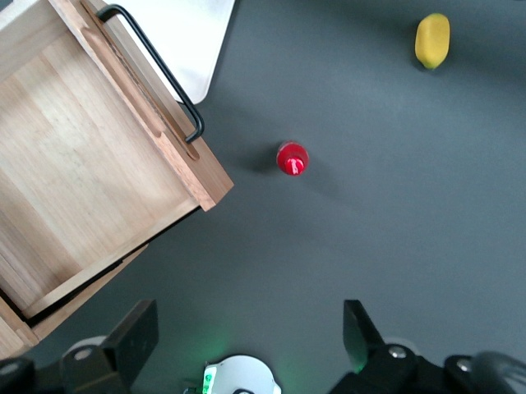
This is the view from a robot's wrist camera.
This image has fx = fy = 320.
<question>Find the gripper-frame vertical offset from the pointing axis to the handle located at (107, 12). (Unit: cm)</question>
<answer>up 23</answer>
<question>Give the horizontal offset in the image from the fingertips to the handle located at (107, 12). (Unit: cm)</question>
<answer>left 16</answer>
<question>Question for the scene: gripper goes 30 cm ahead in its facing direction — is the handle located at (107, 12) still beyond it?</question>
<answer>nope</answer>
